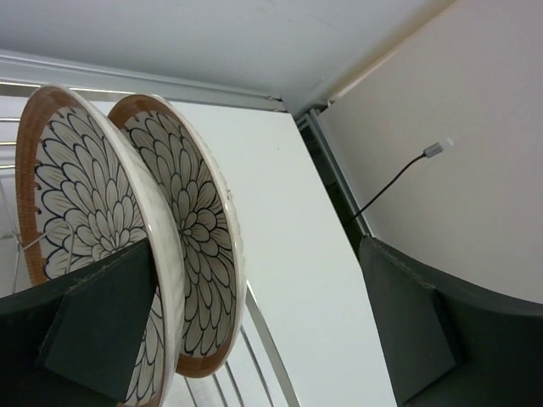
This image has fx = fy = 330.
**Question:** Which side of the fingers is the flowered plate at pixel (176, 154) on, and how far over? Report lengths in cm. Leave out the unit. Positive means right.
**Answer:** -5.2

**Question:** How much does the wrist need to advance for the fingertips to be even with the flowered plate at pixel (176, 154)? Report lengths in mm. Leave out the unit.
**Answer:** 69

